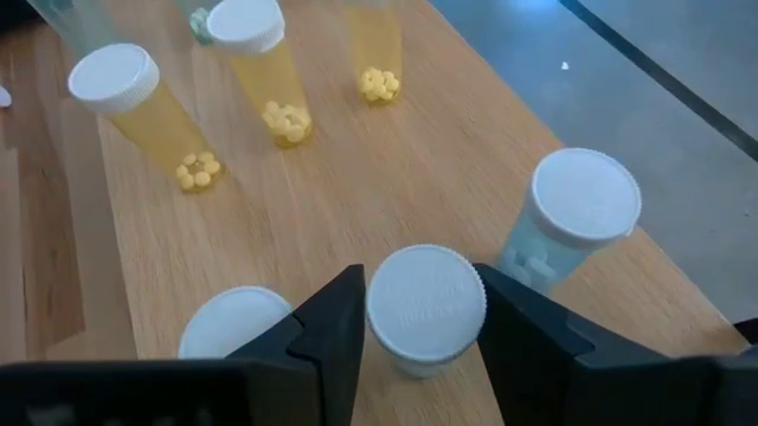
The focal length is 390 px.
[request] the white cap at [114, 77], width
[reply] 2.6 centimeters.
